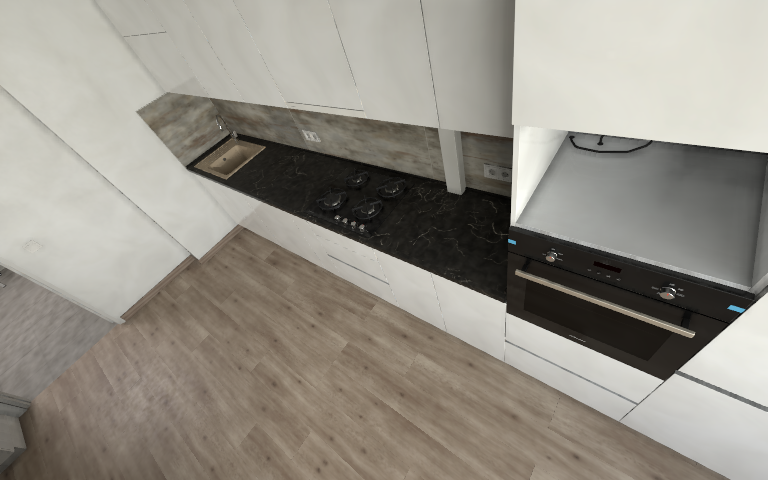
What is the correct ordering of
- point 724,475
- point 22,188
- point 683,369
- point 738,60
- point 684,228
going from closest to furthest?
point 738,60, point 684,228, point 683,369, point 724,475, point 22,188

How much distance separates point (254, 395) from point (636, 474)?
235.5 centimetres

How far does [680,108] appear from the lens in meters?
0.595

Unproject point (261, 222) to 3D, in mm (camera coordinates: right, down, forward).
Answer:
(-1137, -162, 3013)

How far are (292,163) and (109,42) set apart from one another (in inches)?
62.72

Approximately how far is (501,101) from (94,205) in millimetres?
3390

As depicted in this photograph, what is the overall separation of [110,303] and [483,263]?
3.538 m

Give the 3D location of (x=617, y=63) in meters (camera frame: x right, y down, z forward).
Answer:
(0.432, -0.327, 0.601)

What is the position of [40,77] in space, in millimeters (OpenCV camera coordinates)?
(-2364, -1118, 2233)

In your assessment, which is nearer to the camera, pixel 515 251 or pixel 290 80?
pixel 515 251

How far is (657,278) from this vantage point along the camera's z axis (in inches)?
35.15

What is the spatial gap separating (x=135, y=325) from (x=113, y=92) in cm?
214.2

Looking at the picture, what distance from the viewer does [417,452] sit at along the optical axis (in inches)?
75.25

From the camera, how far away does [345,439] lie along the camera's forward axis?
2.058 m

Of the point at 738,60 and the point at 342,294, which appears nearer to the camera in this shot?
the point at 738,60

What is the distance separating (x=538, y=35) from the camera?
642 mm

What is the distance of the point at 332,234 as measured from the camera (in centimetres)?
214.2

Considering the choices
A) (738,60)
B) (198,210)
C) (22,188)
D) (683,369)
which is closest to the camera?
(738,60)

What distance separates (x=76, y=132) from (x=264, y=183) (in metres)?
1.435

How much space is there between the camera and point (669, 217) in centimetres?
95.6

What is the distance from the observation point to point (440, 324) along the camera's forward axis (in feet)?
7.174

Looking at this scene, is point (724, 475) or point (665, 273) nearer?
point (665, 273)

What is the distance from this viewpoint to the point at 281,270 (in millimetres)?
3178
